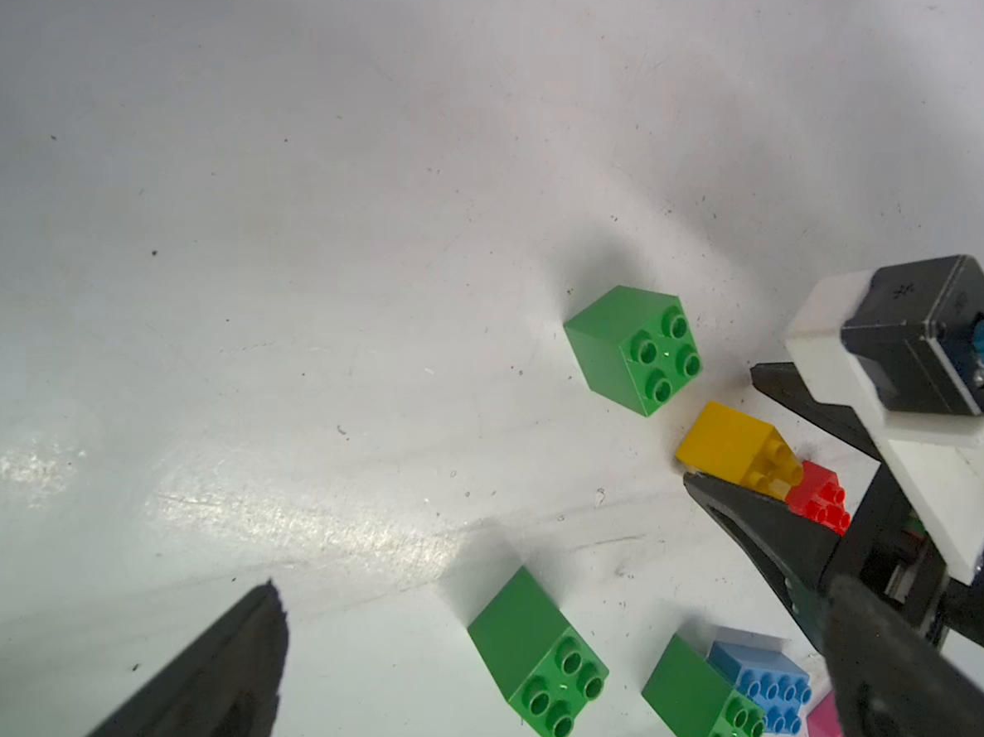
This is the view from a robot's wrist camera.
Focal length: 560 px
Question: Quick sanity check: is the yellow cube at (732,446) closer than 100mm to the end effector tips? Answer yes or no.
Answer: No

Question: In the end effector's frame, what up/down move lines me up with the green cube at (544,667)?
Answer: 111mm down

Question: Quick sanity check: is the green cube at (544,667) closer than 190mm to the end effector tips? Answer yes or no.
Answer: Yes

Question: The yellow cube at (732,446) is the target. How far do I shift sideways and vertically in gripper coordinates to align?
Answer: 91mm right, 85mm down

